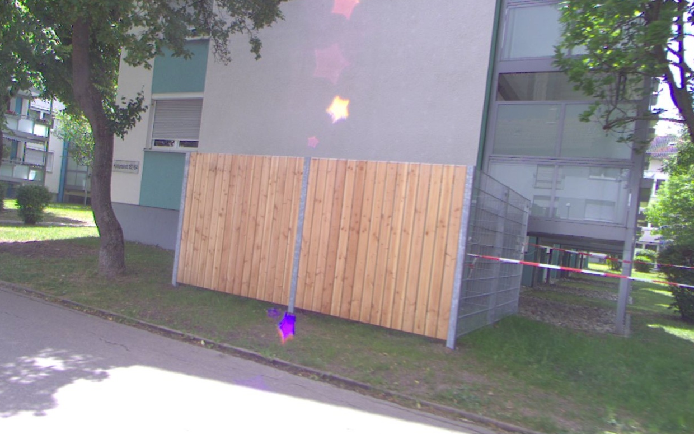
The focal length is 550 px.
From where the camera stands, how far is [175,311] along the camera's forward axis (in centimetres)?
665

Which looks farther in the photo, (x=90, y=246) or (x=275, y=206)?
(x=90, y=246)

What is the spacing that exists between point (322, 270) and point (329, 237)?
1.35 feet

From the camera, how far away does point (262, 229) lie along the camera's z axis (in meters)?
7.34

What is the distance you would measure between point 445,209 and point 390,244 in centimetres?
73

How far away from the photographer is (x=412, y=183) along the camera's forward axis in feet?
21.3

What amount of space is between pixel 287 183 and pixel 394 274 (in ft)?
6.05

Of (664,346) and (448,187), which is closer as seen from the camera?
(448,187)

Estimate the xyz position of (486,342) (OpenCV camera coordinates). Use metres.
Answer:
(1.57, 1.38, 6.45)

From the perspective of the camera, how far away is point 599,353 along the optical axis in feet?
22.8

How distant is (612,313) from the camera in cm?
1214

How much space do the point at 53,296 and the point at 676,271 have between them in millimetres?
12659

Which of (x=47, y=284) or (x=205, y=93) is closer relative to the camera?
(x=47, y=284)

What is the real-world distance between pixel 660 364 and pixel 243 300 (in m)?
5.03

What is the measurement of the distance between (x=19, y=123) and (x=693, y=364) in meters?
33.8

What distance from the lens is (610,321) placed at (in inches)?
424

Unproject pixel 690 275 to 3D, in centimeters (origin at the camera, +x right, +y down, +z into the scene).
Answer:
(736, 123, 1271)

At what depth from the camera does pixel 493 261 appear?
7.28 meters

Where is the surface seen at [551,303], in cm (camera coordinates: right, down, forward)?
(444, 184, 1260)

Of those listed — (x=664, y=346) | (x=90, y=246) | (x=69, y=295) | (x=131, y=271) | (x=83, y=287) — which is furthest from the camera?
(x=90, y=246)

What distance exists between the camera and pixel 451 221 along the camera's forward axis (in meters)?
6.23

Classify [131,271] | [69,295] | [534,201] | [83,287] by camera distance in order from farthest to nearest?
[534,201]
[131,271]
[83,287]
[69,295]

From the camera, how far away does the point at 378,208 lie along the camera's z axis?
6653mm
